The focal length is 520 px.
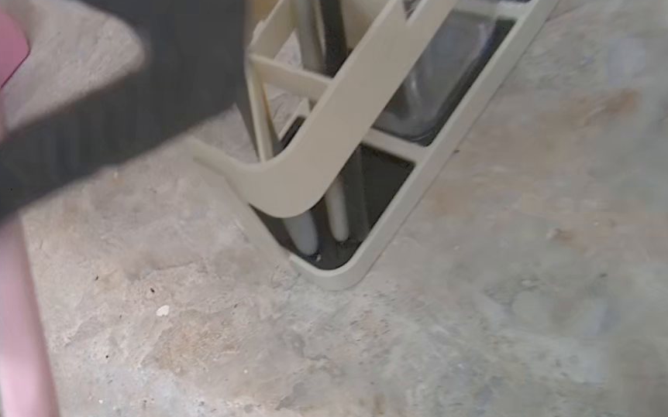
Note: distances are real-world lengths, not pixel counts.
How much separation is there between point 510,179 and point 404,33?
0.104m

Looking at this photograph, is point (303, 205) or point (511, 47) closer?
point (303, 205)

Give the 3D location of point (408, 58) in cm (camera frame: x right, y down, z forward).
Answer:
(2.4, -5.0, 22.5)

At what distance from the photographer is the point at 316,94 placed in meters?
0.205

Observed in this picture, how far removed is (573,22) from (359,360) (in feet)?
0.612

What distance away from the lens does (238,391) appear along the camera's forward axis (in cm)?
27.6

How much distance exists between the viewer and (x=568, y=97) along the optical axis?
0.302m

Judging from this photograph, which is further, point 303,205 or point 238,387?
point 238,387

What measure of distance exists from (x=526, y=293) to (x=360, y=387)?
8.2cm

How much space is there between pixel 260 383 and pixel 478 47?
0.189 meters

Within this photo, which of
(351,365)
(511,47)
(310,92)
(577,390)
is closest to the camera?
(310,92)

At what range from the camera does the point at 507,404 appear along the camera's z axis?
0.247m

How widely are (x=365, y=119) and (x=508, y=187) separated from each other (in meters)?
0.101

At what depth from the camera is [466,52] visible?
0.297 m

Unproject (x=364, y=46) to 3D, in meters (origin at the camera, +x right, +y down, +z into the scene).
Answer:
(0.007, -0.051, 0.204)

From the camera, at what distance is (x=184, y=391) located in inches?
11.18

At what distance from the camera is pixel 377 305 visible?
27.9 centimetres

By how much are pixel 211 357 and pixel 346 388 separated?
0.258ft

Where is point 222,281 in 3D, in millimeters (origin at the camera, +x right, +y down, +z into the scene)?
(-67, 41, 309)

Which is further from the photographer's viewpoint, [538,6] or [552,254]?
[538,6]

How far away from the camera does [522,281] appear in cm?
26.8

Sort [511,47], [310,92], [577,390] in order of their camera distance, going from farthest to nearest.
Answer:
1. [511,47]
2. [577,390]
3. [310,92]

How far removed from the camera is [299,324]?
11.22 inches
